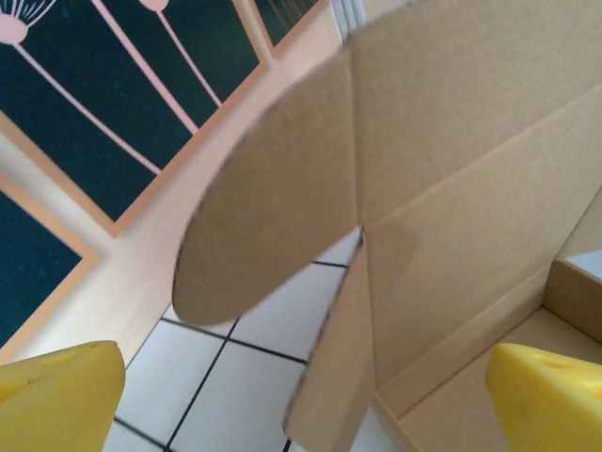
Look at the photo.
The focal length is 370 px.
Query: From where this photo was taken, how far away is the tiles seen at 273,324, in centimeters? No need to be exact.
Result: approximately 35cm
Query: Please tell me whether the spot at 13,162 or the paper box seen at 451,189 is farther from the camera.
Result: the spot at 13,162
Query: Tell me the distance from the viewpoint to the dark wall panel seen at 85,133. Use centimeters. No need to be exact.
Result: approximately 33cm
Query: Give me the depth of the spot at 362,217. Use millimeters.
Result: approximately 88mm
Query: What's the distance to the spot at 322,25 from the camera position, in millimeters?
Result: approximately 658mm
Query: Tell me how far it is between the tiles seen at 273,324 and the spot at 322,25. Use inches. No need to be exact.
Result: approximately 22in
